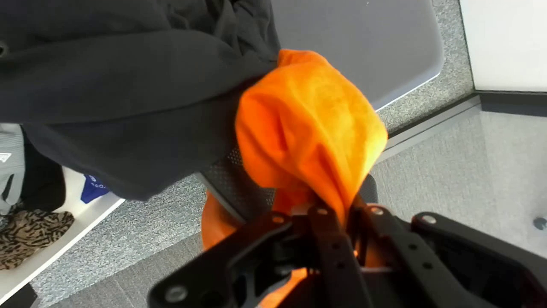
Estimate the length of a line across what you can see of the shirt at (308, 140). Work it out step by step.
True size ≈ 6.6 cm
Edges: (267, 187), (356, 88)
Apparent size = √((356 − 267)² + (187 − 88)²) = 133 px
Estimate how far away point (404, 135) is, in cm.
157.3
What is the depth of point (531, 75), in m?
1.36
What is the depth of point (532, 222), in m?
1.97
